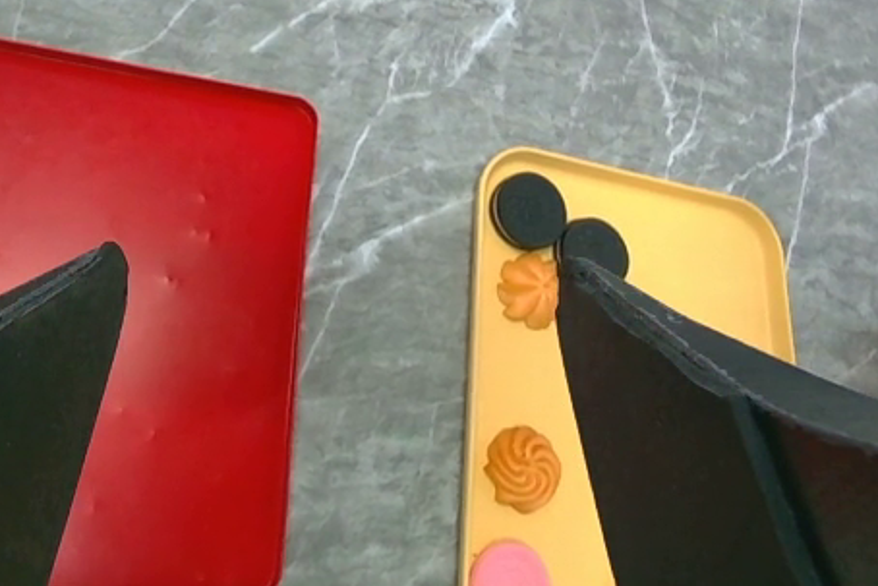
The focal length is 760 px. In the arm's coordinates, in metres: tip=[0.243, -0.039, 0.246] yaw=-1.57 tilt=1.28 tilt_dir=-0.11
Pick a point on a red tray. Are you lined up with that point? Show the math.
Red tray: pixel (169, 312)
Going straight down, the gripper lands at: (185, 391)
Offset right in the picture ~ -0.011 m
Offset up in the picture ~ 0.037 m
Picture right, in the arm's axes = (cos(yaw), sin(yaw)) = (cos(-1.57), sin(-1.57)) = (0.001, -1.000)
Picture up, in the arm's axes = (-sin(yaw), cos(yaw)) = (1.000, 0.001)
Move = offset right * picture right + offset up * picture up = -0.011 * (0.001, -1.000) + 0.037 * (1.000, 0.001) = (0.037, 0.011) m
Goal = tip + move = (0.243, -0.039) + (0.037, 0.011) = (0.280, -0.028) m
Length of the move = sqrt(0.037**2 + 0.011**2) = 0.039 m
Lined up (within 0.02 m)? 0.039 >= 0.02, so no
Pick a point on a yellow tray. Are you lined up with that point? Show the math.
Yellow tray: pixel (683, 236)
Going straight down, the gripper lands at: (185, 391)
Offset right in the picture ~ 0.299 m
Offset up in the picture ~ 0.110 m
Picture right, in the arm's axes = (cos(yaw), sin(yaw)) = (cos(-1.57), sin(-1.57)) = (0.001, -1.000)
Picture up, in the arm's axes = (-sin(yaw), cos(yaw)) = (1.000, 0.001)
Move = offset right * picture right + offset up * picture up = 0.299 * (0.001, -1.000) + 0.110 * (1.000, 0.001) = (0.110, -0.299) m
Goal = tip + move = (0.243, -0.039) + (0.110, -0.299) = (0.353, -0.338) m
Length of the move = sqrt(0.110**2 + (-0.299)**2) = 0.319 m
Lined up (within 0.02 m)? 0.319 >= 0.02, so no
